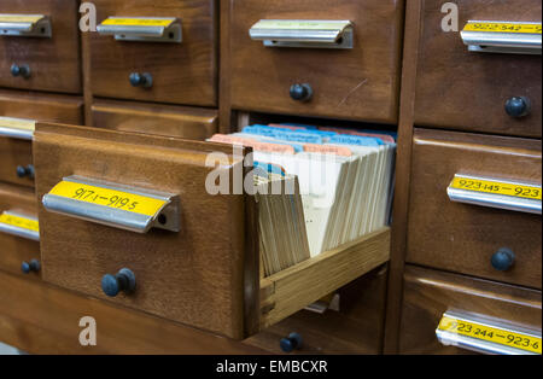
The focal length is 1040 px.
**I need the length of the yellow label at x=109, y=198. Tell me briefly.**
Around 6.5 cm long.

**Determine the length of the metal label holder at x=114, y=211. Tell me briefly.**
Around 7.8 cm, longest side.

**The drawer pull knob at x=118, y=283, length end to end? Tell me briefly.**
My estimate is 2.0 cm.

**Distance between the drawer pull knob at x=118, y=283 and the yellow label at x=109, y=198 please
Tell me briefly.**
5.1 cm or so.

